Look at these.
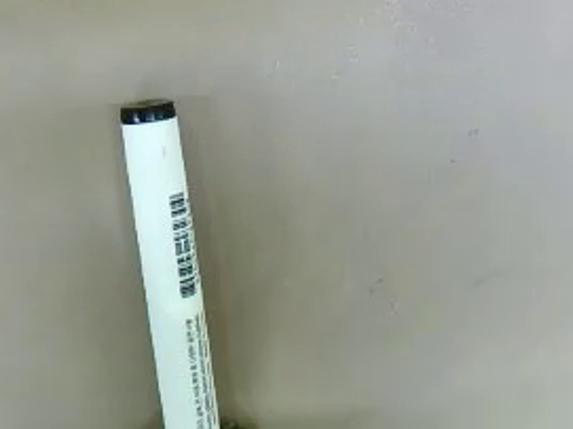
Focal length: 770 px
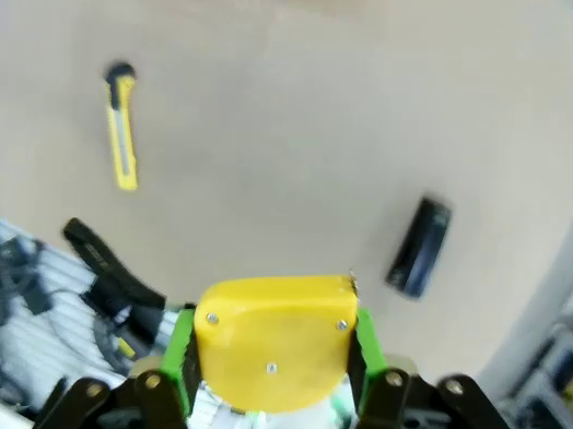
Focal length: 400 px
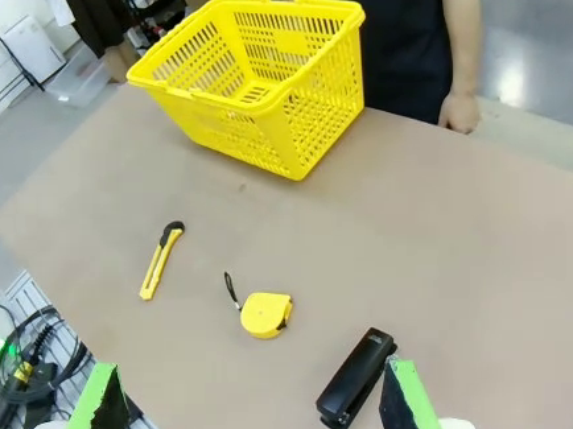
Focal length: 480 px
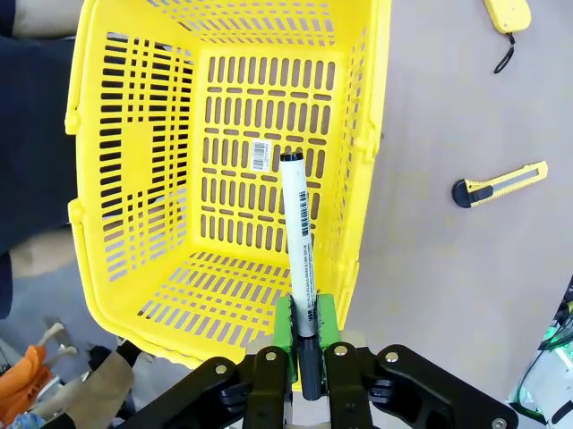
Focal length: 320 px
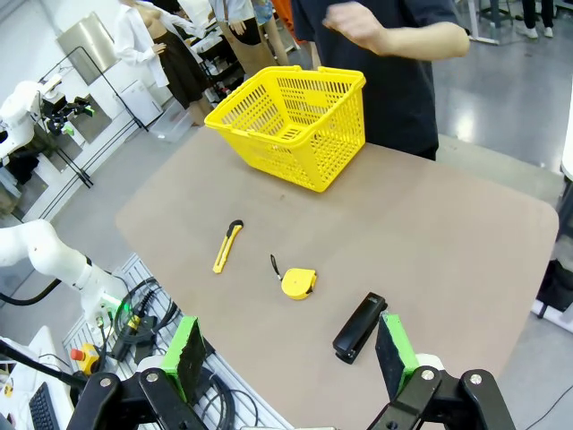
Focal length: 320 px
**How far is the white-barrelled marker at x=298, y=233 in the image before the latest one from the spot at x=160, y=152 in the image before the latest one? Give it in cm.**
Around 28.3 centimetres.

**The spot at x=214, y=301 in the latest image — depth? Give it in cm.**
Around 67.3 centimetres.

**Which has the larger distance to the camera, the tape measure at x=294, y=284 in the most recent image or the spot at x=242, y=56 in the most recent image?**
The spot at x=242, y=56 in the most recent image.

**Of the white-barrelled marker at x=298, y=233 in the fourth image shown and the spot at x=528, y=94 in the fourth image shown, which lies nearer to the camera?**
The white-barrelled marker at x=298, y=233 in the fourth image shown.

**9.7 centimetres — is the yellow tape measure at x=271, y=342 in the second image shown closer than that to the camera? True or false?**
False.

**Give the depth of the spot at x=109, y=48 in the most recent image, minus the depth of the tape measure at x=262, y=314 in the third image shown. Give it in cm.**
261.4 centimetres.

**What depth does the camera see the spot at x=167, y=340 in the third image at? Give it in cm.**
Around 64.3 centimetres.

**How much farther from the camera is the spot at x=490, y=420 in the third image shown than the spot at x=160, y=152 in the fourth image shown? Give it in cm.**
9.0 centimetres.

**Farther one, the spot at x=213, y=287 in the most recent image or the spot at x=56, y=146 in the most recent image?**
The spot at x=56, y=146 in the most recent image.

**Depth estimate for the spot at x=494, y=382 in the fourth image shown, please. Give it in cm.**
Around 42.7 centimetres.

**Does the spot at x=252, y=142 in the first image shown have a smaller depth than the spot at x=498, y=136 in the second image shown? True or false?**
True.

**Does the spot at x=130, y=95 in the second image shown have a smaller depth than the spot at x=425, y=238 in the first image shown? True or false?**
False.

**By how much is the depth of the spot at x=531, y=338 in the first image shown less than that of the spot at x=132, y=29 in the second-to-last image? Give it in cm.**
9.6 centimetres.

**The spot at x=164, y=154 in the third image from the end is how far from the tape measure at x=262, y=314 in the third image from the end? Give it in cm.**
Around 45.6 centimetres.

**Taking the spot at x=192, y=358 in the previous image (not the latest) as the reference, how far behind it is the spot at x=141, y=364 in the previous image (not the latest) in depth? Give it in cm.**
Around 160.4 centimetres.

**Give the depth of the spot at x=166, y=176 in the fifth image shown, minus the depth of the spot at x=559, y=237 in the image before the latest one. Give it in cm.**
73.9 centimetres.

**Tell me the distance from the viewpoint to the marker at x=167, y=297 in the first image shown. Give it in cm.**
Around 13.5 centimetres.

